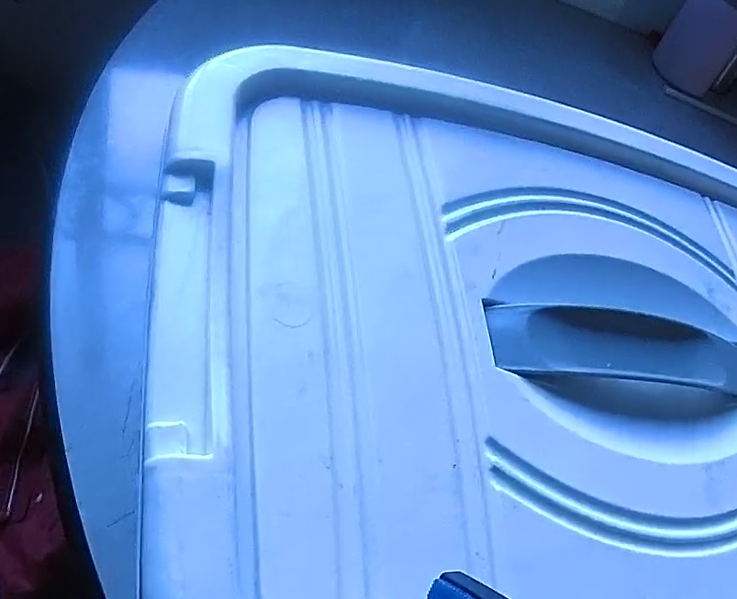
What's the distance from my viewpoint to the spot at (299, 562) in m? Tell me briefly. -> Somewhere near 0.162 m.
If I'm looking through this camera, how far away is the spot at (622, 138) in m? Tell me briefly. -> Roughly 0.310 m.
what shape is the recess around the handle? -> it's a rounded, roughly oval hollow.
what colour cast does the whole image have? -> a strong blue tint
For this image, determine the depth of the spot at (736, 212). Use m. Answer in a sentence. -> That's 0.331 m.
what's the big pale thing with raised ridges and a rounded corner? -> a plastic storage box lid
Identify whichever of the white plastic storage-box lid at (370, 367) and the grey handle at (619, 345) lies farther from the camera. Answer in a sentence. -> The farther one is the grey handle.
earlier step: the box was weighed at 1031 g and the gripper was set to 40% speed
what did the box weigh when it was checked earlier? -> 1031 g
